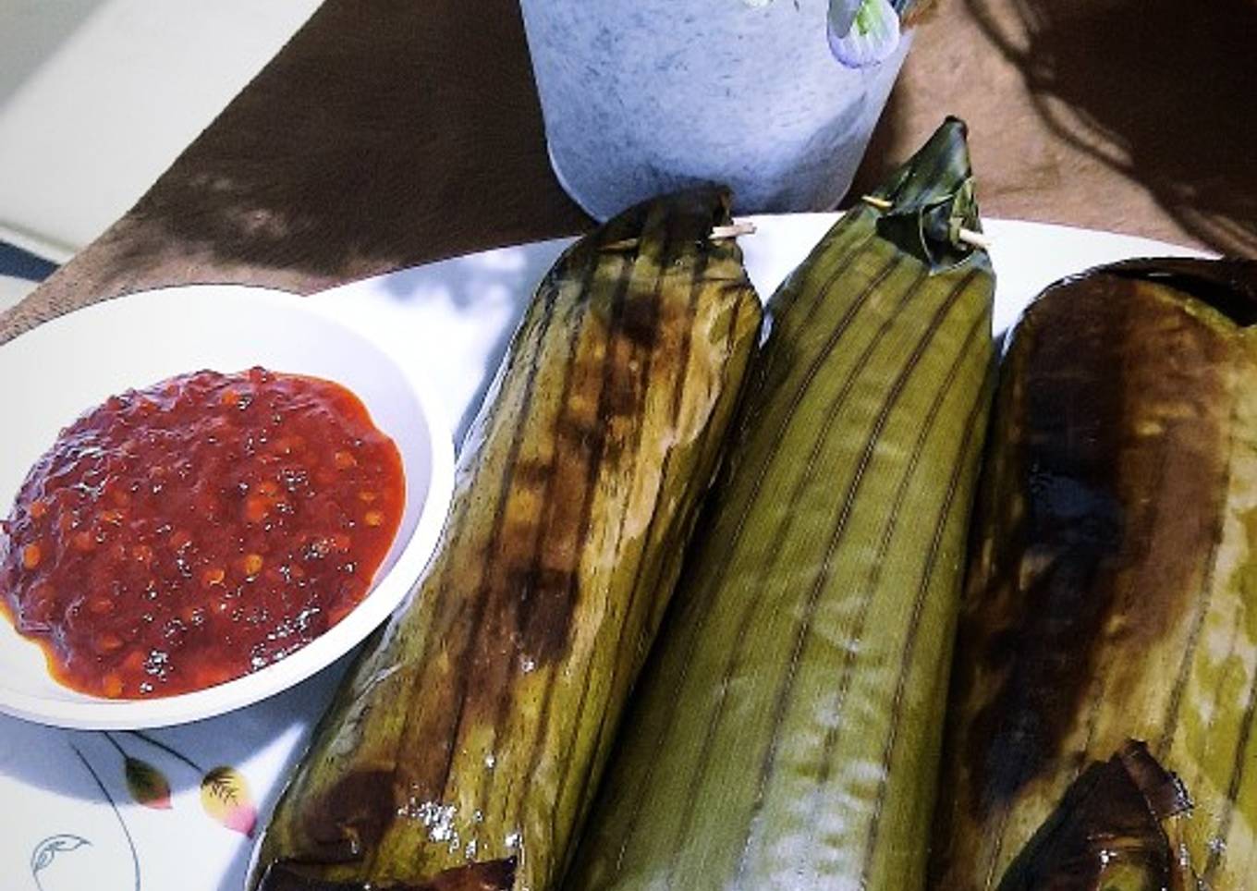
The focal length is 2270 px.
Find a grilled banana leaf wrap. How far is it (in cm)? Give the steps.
Position in the image: (819, 573)
Opposite edges: (730, 887), (957, 121)
Apparent span = √((957 − 730)² + (887 − 121)²) = 799 px
True span ≈ 14.5 cm
Depth = focal length × true span ÷ apparent span = 2270 × 14.5 ÷ 799 = 41.2 cm
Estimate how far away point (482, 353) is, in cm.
48.4
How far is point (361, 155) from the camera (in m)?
0.56
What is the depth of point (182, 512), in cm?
41.5
